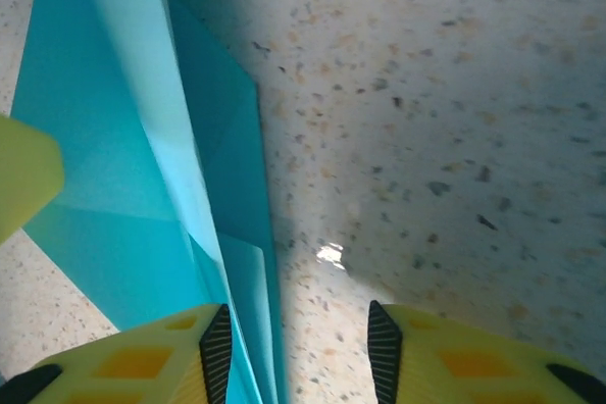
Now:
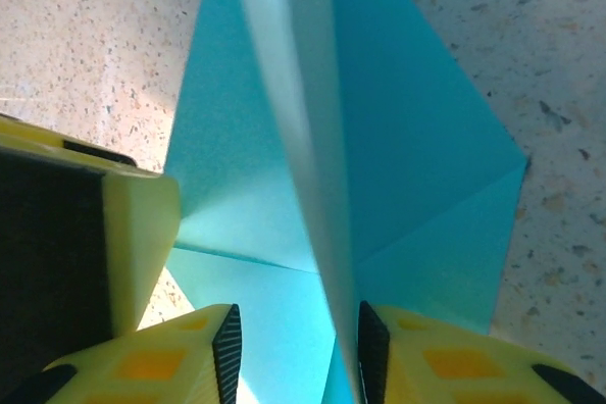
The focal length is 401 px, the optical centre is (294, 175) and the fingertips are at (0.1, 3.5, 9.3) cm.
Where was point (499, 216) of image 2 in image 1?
[253, 132]
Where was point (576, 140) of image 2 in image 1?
[276, 61]
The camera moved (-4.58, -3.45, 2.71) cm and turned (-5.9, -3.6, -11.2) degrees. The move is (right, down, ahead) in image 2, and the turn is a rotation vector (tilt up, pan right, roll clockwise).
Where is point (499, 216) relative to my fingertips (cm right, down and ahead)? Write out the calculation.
Match in image 1: (253, 132)
Lens distortion: small
Without the rotation = (253, 132) rotated by (5.9, 3.6, 11.2) degrees = (291, 85)
Shift in x = 291 - 499 = -208 px
Pixels from centre = 291 - 294 = -3 px
Depth = (focal length * move right - pixels from centre * move ahead) / shift = (401 * (-4.58) - (-3) * 2.71) / (-208) = (-1836.58 - (-8.13)) / (-208) = -1828.45 / (-208) = 8.8 cm
Right of the camera = (x - centre x) * depth / focal length = (499 - 294) * 8.8 / 401 = 4.5 cm
Down from the camera = (y - centre y) * depth / focal length = (216 - 175) * 8.8 / 401 = 0.9 cm
From the fingertips = (right, down, depth) - fingertips = (4.5, 0.9, 8.8) - (0.1, 3.5, 9.3) = (4.4, -2.6, -0.5) cm
Is that point where the fingertips would close? no
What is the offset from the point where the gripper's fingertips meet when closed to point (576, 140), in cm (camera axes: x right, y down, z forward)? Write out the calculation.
Match in image 1: (276, 61)
Lens distortion: small
Without the rotation = (276, 61) rotated by (5.9, 3.6, 11.2) degrees = (328, 16)
Shift in x = 328 - 576 = -248 px
Pixels from centre = 328 - 294 = 34 px
Depth = (focal length * move right - pixels from centre * move ahead) / shift = (401 * (-4.58) - 34 * 2.71) / (-248) = (-1836.58 - 92.14) / (-248) = -1928.72 / (-248) = 7.8 cm
Right of the camera = (x - centre x) * depth / focal length = (576 - 294) * 7.8 / 401 = 5.5 cm
Down from the camera = (y - centre y) * depth / focal length = (140 - 175) * 7.8 / 401 = -0.7 cm
From the fingertips = (right, down, depth) - fingertips = (5.5, -0.7, 7.8) - (0.1, 3.5, 9.3) = (5.4, -4.2, -1.5) cm
Is that point where the fingertips would close? no
